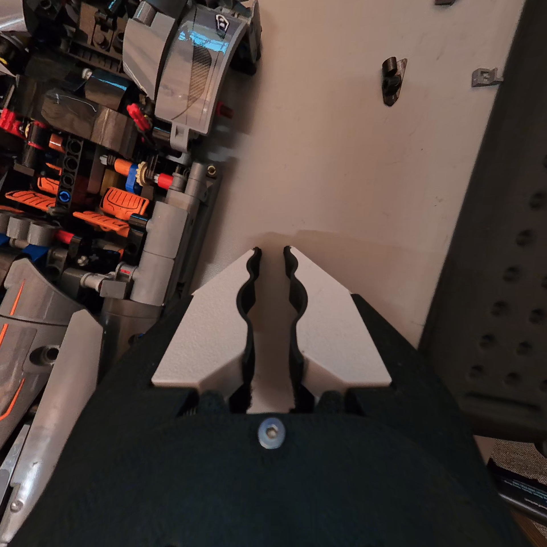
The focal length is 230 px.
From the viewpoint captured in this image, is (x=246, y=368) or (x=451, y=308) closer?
(x=246, y=368)

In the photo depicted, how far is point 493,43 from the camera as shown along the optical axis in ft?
0.443

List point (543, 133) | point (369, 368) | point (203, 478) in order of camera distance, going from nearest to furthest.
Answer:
point (203, 478), point (369, 368), point (543, 133)

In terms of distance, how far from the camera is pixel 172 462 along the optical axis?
4.5 cm

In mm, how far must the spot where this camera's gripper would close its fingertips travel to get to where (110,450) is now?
121

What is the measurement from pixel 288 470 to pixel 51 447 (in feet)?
0.341

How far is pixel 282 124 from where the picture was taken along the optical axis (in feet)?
0.468

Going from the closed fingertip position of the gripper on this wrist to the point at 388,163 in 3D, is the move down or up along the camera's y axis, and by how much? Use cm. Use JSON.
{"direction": "up", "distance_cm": 5.4}

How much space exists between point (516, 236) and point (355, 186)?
9.6 centimetres

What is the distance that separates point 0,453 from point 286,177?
0.184 meters

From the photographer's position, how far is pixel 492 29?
5.26 inches

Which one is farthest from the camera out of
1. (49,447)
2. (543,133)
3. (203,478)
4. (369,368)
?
(543,133)

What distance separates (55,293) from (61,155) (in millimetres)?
78

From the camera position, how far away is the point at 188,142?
4.07 inches

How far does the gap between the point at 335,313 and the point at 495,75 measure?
175mm

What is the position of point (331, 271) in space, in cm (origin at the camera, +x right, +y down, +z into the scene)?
(4.0, -0.2, 15.8)

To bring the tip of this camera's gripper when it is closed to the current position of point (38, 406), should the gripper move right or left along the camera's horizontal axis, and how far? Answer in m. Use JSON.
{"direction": "left", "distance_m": 0.091}

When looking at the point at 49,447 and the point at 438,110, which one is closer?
the point at 49,447

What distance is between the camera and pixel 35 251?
3.83 inches

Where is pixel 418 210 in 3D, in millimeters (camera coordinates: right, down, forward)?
(95, -41, 151)

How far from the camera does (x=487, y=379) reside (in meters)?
0.148

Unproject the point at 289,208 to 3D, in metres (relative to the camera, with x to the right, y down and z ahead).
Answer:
(0.011, -0.043, 0.151)

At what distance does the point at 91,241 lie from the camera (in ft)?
0.350

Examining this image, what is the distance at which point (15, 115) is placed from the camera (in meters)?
0.109

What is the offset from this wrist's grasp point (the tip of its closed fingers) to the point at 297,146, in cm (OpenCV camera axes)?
(1.5, -6.5, -0.7)

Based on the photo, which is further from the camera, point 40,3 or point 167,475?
point 40,3
